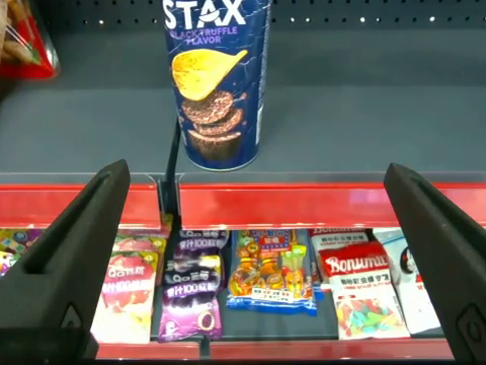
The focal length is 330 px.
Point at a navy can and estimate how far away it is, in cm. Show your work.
Pixel: (214, 91)
Edges: (174, 85), (263, 85)
Size in pixels = 263 - 174 = 89 px
True size: about 6.3 cm
Depth = focal length * true size / size in pixels = 330 * 6.3 / 89 = 23.4 cm
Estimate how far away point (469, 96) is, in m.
0.356
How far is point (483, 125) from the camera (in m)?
0.320
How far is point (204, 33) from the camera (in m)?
0.202
